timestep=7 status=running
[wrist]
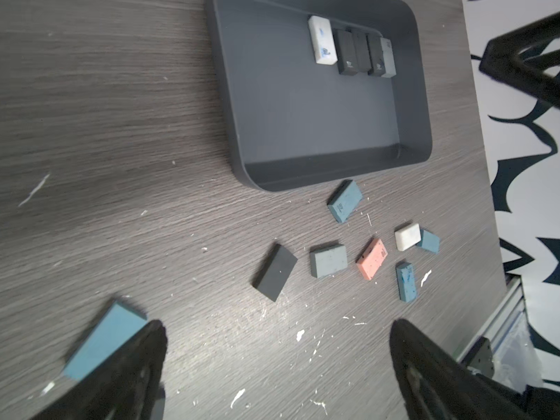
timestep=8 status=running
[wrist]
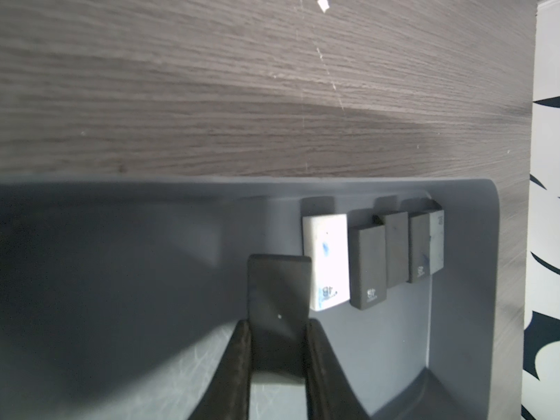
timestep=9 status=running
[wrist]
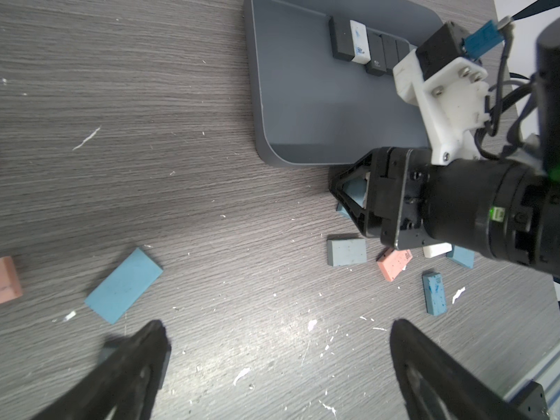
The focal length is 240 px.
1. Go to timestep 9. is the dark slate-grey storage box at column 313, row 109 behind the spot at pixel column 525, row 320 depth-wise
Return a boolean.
false
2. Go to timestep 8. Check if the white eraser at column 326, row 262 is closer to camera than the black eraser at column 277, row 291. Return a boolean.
false
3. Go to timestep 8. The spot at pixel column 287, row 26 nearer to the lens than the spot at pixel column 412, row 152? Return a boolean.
true
